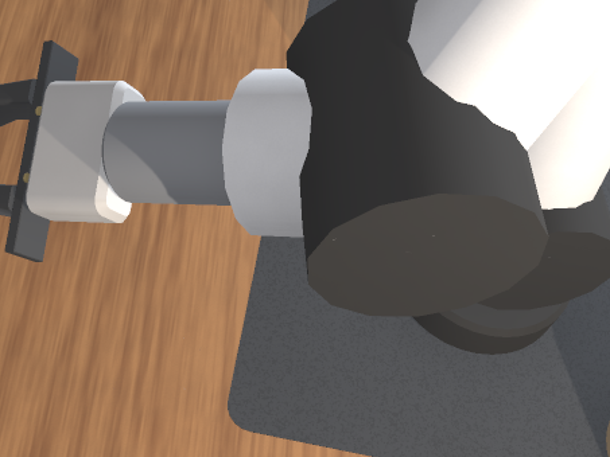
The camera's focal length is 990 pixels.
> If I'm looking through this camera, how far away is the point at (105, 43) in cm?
about 76.2 centimetres
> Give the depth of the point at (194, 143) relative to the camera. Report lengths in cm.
about 44.0 centimetres
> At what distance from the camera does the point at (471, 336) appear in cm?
about 65.7 centimetres
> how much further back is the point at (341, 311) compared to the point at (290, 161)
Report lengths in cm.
about 26.8 centimetres
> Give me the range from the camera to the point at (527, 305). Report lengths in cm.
about 64.2 centimetres
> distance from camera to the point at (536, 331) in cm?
about 66.1 centimetres
